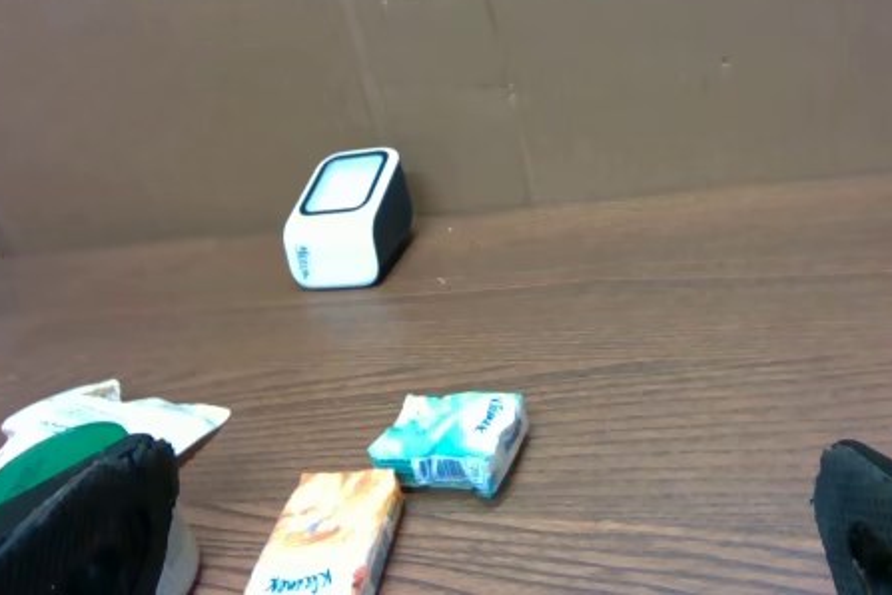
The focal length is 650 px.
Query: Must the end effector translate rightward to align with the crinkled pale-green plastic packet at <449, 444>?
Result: nope
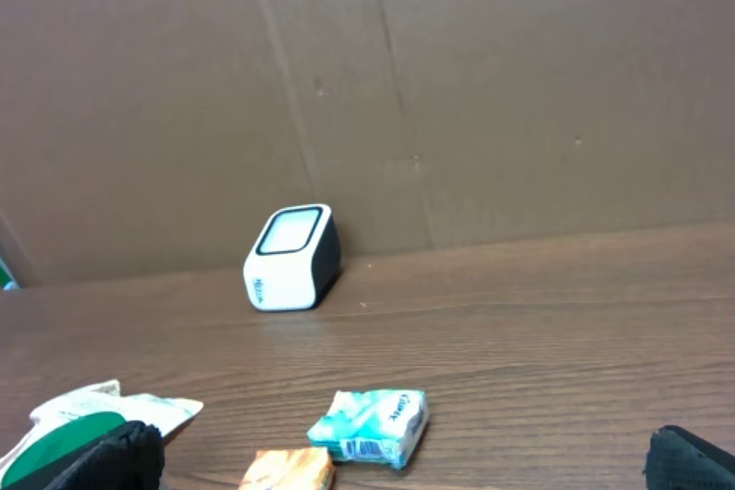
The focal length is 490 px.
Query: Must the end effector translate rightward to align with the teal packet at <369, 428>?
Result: nope
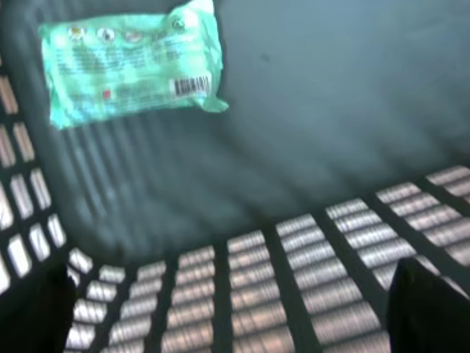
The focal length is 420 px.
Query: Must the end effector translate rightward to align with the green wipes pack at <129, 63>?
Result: nope
